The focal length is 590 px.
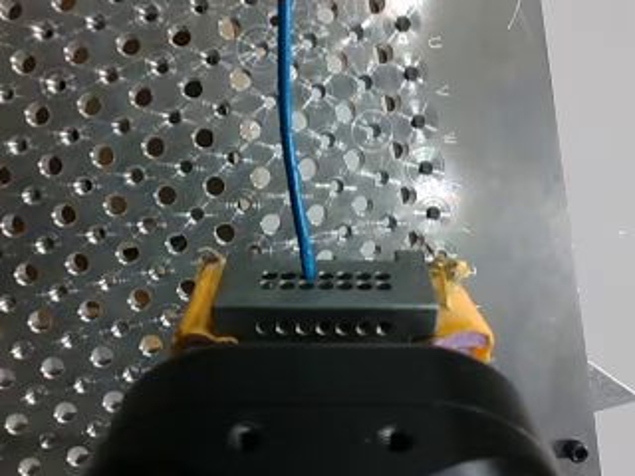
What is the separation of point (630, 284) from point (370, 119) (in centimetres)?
15.4

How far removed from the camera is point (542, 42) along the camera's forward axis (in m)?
0.254

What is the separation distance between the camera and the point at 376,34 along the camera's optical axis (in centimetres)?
24.5

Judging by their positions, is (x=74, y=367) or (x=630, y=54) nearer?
(x=74, y=367)

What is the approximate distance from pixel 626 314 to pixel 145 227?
23.1cm

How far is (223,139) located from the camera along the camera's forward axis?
0.242 m

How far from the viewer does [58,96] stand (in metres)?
0.232

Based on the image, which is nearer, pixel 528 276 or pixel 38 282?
pixel 38 282

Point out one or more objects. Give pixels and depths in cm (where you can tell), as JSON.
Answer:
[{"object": "black connector", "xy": [320, 296]}, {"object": "blue cable", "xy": [292, 149]}, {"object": "perforated tabletop", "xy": [54, 149], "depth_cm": 23.5}]

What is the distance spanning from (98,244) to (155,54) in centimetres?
7.9

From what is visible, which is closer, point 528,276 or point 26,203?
point 26,203

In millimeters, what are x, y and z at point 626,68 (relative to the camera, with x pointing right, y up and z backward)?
(141, 78, -272)

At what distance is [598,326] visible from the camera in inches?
11.51

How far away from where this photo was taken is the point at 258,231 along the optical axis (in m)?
0.249

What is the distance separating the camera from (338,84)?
246 mm

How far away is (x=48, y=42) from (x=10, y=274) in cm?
9.2

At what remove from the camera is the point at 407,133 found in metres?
0.252

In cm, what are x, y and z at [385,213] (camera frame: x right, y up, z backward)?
(2.9, 1.1, -25.5)
